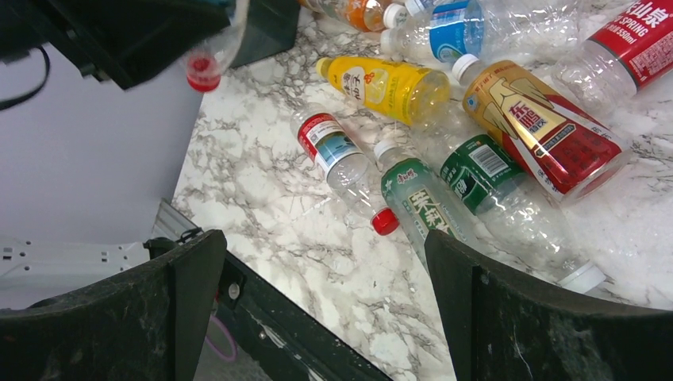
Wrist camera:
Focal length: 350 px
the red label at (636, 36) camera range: 26 cm
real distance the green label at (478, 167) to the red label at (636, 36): 15 cm
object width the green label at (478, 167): 6 cm
